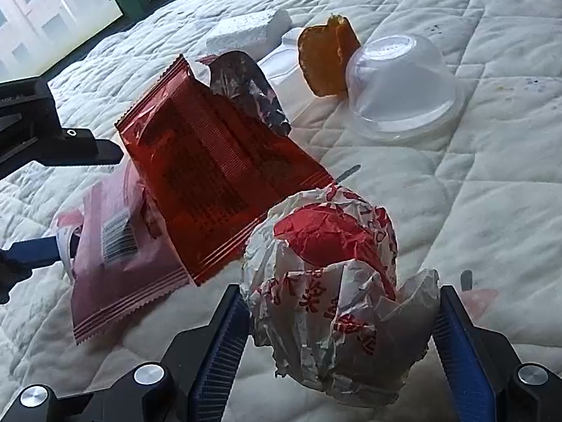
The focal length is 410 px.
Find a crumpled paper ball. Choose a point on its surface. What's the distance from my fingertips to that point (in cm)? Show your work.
Where the fingertips would meet: at (343, 303), depth ≈ 12.9 cm
Crumpled paper ball: at (337, 293), depth ≈ 9.8 cm
Forward = object depth − fingertip depth = 9.8 − 12.9 = -3.1 cm
Right of the fingertips ≈ -0.2 cm
Down from the fingertips ≈ -1.1 cm
Straight-line distance = √(forward² + right² + down²) = √((-3.1)² + (-0.2)² + (-1.1)²) = 3.3 cm
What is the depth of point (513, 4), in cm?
26.3
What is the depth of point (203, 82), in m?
0.210
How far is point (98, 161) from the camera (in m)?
0.193
